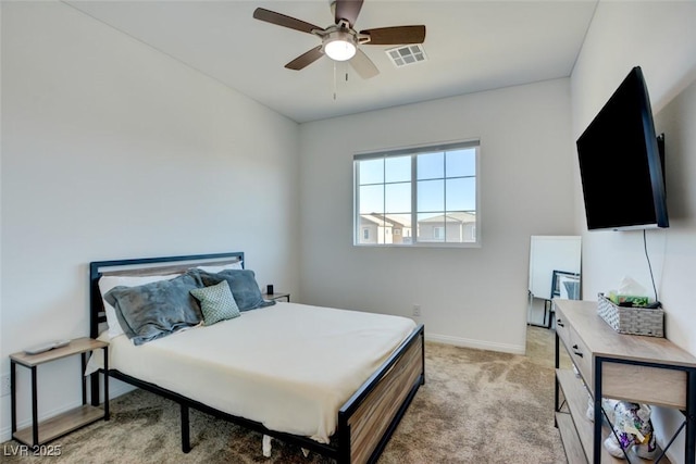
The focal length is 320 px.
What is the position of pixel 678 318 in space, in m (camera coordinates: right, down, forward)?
(1.38, 0.36, 1.34)

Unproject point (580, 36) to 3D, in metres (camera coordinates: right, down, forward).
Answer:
(1.91, -1.61, 2.63)

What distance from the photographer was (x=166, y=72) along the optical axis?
9.68ft

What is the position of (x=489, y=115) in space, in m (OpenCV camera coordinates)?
(1.59, -1.30, 3.58)

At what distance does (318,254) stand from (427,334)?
1817 millimetres

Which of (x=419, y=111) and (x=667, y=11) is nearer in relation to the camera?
(x=667, y=11)

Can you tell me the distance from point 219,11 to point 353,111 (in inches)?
84.5

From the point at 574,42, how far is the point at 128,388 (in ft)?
15.6

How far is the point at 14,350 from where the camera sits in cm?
206

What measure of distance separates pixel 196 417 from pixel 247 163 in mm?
2676

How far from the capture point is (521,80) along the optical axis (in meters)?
3.37

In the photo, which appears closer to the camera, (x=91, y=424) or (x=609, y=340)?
(x=609, y=340)

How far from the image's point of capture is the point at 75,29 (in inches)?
92.4

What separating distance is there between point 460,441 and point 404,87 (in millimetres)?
3290

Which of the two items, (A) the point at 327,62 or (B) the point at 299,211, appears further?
(B) the point at 299,211

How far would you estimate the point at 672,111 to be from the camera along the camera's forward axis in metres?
1.40

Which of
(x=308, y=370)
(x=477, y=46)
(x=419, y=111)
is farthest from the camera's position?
(x=419, y=111)

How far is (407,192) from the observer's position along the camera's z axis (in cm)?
409

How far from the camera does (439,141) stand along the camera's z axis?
3830mm

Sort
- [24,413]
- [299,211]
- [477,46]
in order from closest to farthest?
[24,413] → [477,46] → [299,211]

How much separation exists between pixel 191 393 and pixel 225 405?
0.28 m

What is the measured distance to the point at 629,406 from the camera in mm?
1468

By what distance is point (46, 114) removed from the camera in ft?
7.25
